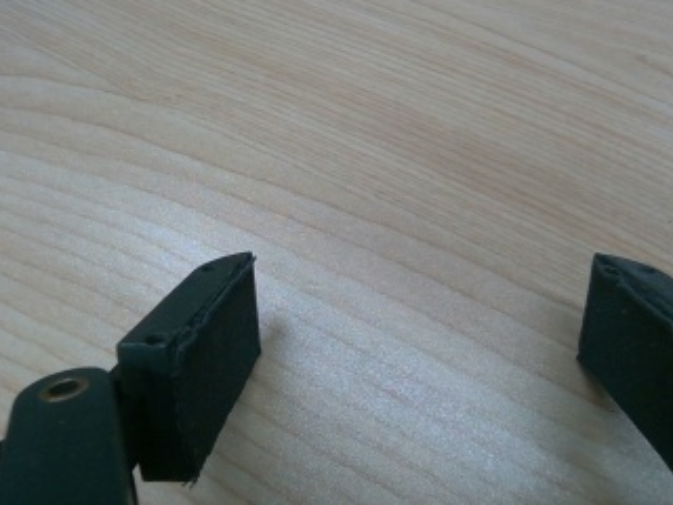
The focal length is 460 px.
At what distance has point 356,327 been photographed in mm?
106

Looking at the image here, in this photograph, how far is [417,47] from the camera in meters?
0.152

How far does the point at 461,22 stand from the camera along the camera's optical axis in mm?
156

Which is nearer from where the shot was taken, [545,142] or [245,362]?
[245,362]

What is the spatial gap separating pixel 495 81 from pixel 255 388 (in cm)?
11.5

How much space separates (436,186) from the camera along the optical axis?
123 mm

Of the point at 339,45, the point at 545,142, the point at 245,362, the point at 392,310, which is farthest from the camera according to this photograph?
the point at 339,45

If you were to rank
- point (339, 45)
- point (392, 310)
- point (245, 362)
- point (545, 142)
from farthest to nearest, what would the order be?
point (339, 45), point (545, 142), point (392, 310), point (245, 362)

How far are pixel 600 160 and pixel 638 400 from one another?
7.8 cm

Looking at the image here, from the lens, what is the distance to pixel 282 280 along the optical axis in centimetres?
11.4

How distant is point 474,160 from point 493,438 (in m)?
0.073

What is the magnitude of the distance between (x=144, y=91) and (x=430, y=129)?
0.091 meters

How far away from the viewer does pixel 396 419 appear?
9.5cm

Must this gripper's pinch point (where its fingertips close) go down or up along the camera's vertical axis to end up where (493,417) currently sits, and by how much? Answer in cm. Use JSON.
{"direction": "down", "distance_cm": 2.8}

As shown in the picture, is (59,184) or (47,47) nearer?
(59,184)

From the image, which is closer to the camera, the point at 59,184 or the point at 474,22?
the point at 59,184

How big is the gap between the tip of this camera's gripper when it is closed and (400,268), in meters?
0.005

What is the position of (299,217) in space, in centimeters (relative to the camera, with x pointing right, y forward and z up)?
(-0.9, 12.2, 0.9)

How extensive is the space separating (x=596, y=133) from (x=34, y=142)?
0.166 metres

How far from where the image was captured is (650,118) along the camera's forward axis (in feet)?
0.420

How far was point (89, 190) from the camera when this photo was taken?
0.435 feet

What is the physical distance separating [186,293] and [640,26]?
0.172m

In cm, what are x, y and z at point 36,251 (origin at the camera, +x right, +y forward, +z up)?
(-7.6, 12.4, 0.0)

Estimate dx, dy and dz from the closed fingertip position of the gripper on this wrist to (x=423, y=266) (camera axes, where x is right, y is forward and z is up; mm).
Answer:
(2, 1, 3)

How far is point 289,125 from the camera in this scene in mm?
139

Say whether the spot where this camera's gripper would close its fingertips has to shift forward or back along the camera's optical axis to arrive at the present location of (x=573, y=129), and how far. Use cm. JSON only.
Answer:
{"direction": "forward", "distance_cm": 1.8}

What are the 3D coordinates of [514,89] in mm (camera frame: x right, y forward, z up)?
(56, 138, 51)
